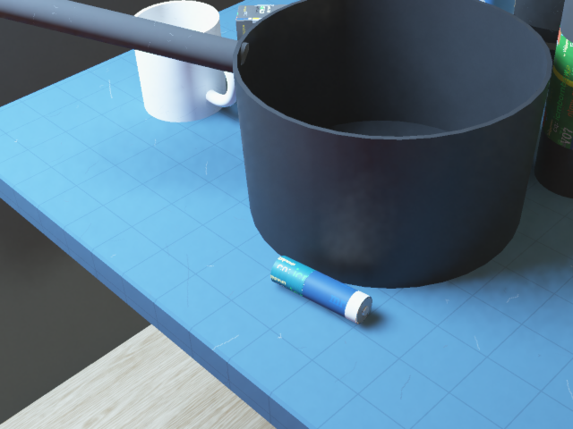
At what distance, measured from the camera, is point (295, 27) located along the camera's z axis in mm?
592

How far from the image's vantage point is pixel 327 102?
2.114ft

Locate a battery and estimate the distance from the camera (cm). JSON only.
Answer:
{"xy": [321, 290], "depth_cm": 49.6}

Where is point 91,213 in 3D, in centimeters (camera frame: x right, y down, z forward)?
(-14.0, -0.1, 59.1)

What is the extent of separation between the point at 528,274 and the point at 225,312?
7.65 inches

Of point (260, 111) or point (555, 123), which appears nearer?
point (260, 111)

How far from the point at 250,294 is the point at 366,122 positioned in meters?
0.208

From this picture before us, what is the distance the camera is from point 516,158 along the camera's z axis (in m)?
0.488

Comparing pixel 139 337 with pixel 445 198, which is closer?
pixel 445 198

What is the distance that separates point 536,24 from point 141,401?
830 mm

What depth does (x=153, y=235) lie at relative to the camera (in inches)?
22.38

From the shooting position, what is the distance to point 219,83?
2.236 ft

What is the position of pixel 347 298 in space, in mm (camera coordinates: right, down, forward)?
(37, 50, 488)

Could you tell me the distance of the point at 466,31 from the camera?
1.937ft

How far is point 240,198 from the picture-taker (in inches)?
23.49

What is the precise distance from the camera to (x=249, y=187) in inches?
21.93

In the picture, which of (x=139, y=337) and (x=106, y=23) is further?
(x=139, y=337)

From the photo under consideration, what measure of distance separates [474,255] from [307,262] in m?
0.106
